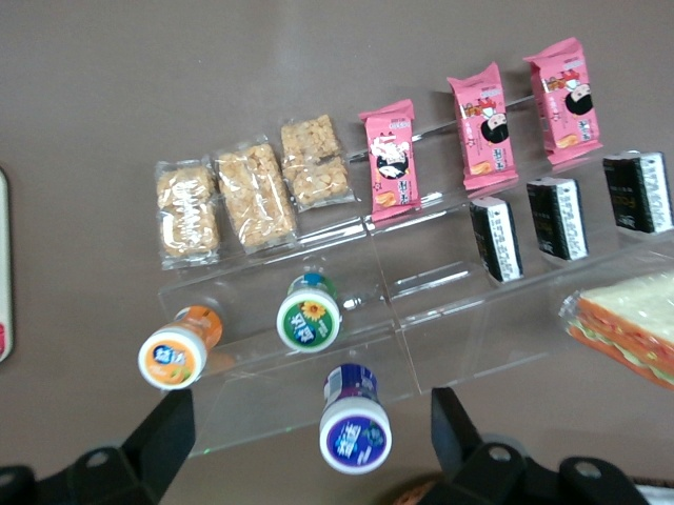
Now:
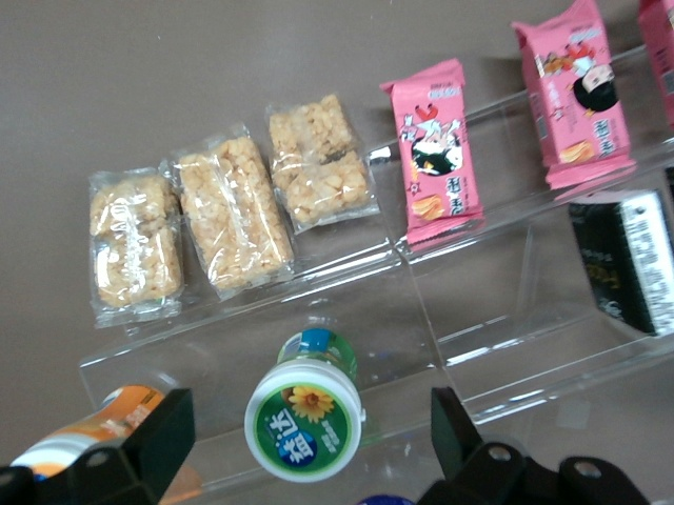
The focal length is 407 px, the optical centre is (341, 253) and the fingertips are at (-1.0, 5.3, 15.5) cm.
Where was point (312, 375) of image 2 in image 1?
[314, 296]
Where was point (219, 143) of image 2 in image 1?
[247, 147]
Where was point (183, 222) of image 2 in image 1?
[220, 199]
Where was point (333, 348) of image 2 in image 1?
[323, 284]
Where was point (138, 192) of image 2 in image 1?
[191, 178]
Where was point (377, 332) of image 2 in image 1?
[349, 277]
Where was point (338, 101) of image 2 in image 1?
[329, 120]
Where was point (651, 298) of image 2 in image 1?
[500, 261]
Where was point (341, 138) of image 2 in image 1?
[331, 147]
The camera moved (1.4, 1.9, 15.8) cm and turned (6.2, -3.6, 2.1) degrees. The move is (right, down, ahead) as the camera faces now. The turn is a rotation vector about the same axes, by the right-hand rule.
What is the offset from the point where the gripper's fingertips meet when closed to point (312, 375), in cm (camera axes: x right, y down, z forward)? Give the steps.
In image 1: (314, 296)
Lens distortion: small
Corrected for the turn = (314, 296) rotated by (-6.2, 3.6, -2.1) degrees = (342, 342)
Parallax in y = 342 - 375 = -33 px
Pixels from centre = 342 - 253 = 89 px
Depth = (focal length * move down - pixels from centre * move ahead) / parallax = (407 * 1.9 - 89 * 15.8) / (-33) = (773.3 - 1406.2) / (-33) = -632.9 / (-33) = 19.2 cm
Right of the camera = (x - centre x) * depth / focal length = (312 - 341) * 19.2 / 407 = -1.4 cm
Down from the camera = (y - centre y) * depth / focal length = (375 - 253) * 19.2 / 407 = 5.8 cm
Offset = (right, down, depth) - fingertips = (-1.4, 5.8, 19.2) - (-1.0, 5.3, 15.5) = (-0.4, 0.5, 3.7) cm
Between the fingers? no
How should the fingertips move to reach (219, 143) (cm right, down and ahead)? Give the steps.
In image 1: (247, 147)
Lens distortion: small
Corrected for the turn = (247, 147) rotated by (-6.2, 3.6, -2.1) degrees = (272, 197)
Parallax in y = 197 - 143 = 54 px
Pixels from centre = 197 - 253 = -56 px
Depth = (focal length * move down - pixels from centre * move ahead) / parallax = (407 * 1.9 - (-56) * 15.8) / 54 = (773.3 - (-884.8)) / 54 = 1658.1 / 54 = 30.7 cm
Right of the camera = (x - centre x) * depth / focal length = (219 - 341) * 30.7 / 407 = -9.2 cm
Down from the camera = (y - centre y) * depth / focal length = (143 - 253) * 30.7 / 407 = -8.3 cm
Offset = (right, down, depth) - fingertips = (-9.2, -8.3, 30.7) - (-1.0, 5.3, 15.5) = (-8.2, -13.6, 15.2) cm
Between the fingers? no
